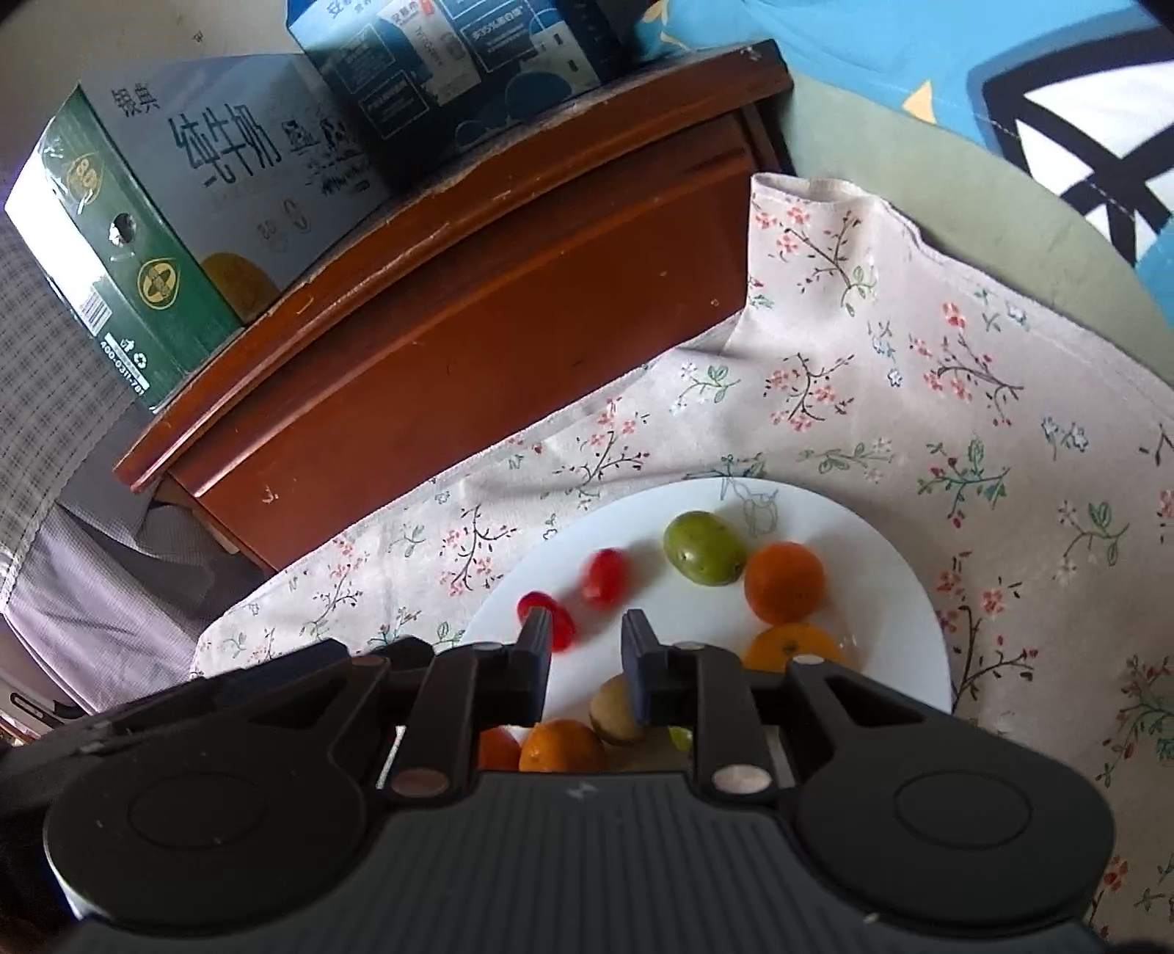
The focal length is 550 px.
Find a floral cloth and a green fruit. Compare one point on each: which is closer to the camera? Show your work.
Floral cloth: pixel (881, 382), depth ≈ 23.7 cm
Green fruit: pixel (703, 547), depth ≈ 20.6 cm
Depths: 20.6 < 23.7
Answer: green fruit
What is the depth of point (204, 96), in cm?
22.8
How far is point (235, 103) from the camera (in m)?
0.260
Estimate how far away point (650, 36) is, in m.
0.318
